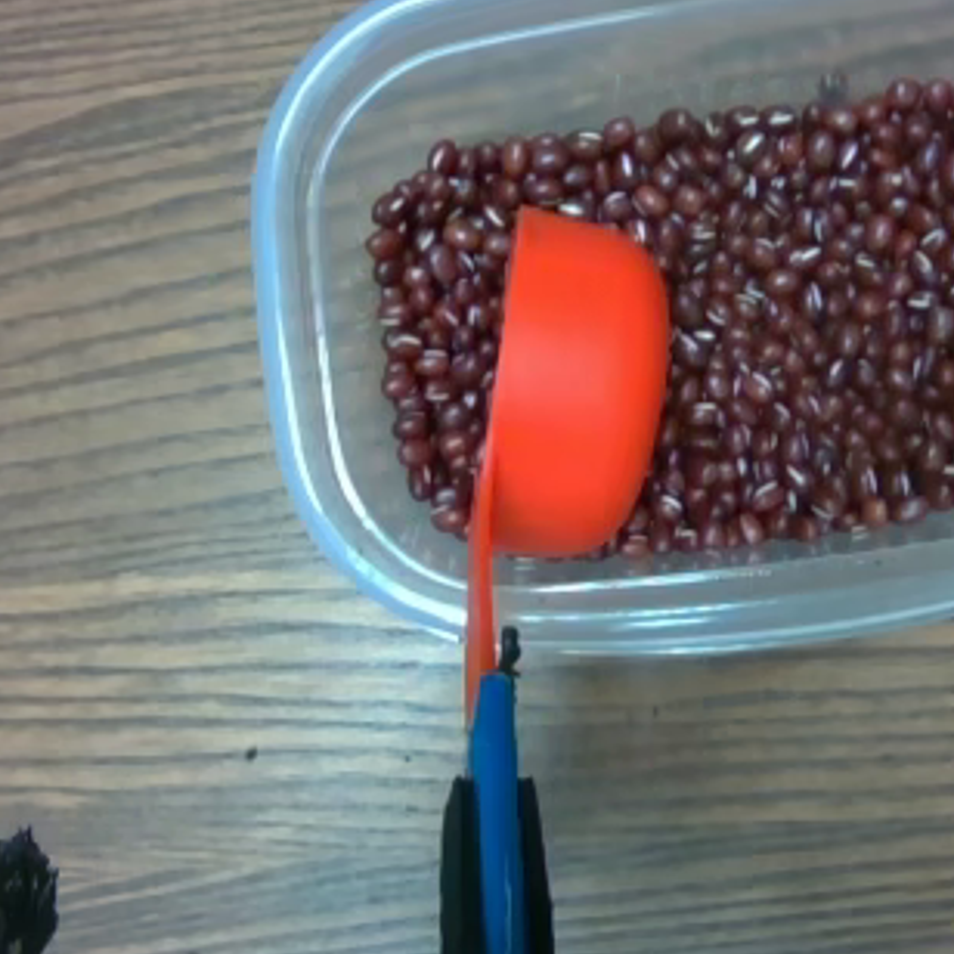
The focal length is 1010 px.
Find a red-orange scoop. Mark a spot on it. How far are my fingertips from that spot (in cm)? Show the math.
Where the fingertips would meet: at (543, 897), depth ≈ 9.5 cm
Red-orange scoop: at (586, 329), depth ≈ 16.3 cm
Forward = object depth − fingertip depth = 16.3 − 9.5 = 6.8 cm
Right of the fingertips ≈ 0.7 cm
Down from the fingertips ≈ -6.7 cm
Total distance = √(forward² + right² + down²) = √(6.8² + 0.7² + (-6.7)²) = 9.6 cm
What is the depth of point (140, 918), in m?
0.245
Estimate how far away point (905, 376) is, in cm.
20.5
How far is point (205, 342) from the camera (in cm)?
24.7
